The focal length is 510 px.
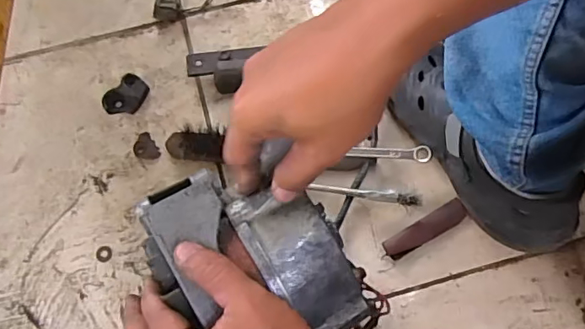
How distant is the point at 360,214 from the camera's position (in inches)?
22.64

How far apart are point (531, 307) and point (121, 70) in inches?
21.45

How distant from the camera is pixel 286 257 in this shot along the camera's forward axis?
336mm

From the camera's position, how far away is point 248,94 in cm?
27.5

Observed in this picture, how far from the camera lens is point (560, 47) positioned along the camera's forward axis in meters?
0.39

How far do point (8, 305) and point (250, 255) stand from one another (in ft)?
1.15

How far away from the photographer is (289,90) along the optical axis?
25.9cm

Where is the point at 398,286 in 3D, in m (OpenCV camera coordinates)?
(0.114, 0.131, 0.549)

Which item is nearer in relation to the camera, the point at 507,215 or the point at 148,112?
the point at 507,215

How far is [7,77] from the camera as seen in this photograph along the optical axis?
2.068ft

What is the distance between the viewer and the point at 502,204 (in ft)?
1.68

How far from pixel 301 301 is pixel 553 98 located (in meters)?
0.27

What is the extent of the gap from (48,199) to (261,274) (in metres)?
0.35

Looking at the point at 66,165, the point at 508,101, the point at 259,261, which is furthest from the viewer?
the point at 66,165

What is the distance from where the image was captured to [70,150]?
59.6 centimetres

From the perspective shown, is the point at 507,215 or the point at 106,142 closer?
the point at 507,215

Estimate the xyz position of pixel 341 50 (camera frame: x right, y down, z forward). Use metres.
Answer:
(0.023, -0.054, 0.243)

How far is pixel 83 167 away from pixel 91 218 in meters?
0.06

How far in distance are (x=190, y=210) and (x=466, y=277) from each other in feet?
1.14

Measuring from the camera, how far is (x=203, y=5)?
663 millimetres

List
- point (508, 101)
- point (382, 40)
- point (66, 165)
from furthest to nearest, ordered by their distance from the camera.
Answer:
point (66, 165) → point (508, 101) → point (382, 40)

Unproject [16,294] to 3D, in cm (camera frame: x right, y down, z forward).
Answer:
(-29.2, 13.8, 54.1)

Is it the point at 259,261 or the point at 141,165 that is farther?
the point at 141,165
